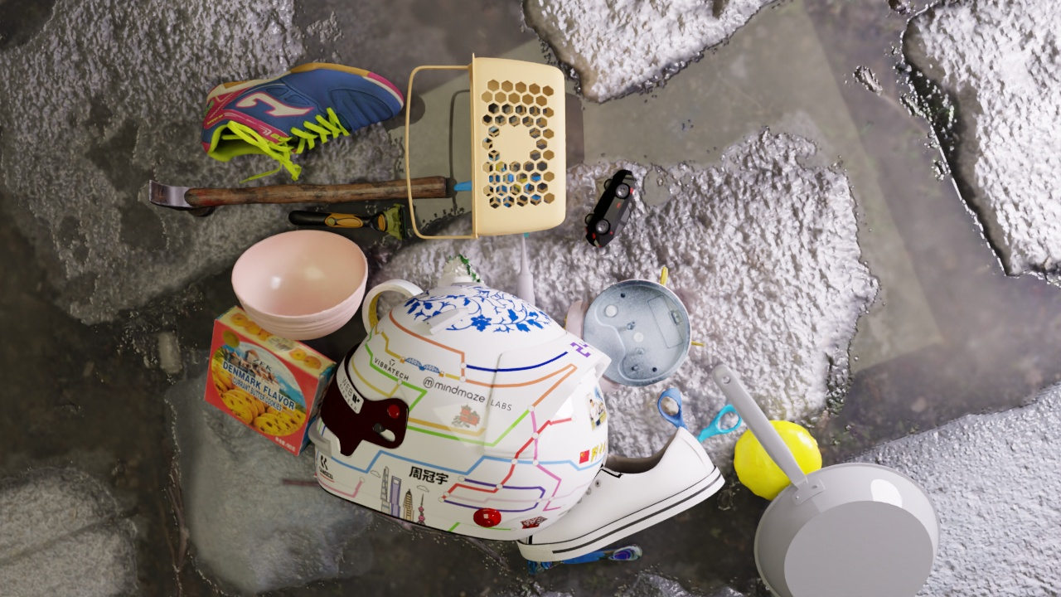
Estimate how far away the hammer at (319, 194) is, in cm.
87.9
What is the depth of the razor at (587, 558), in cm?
90.9
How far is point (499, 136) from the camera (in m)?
0.744
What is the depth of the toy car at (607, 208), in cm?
84.7
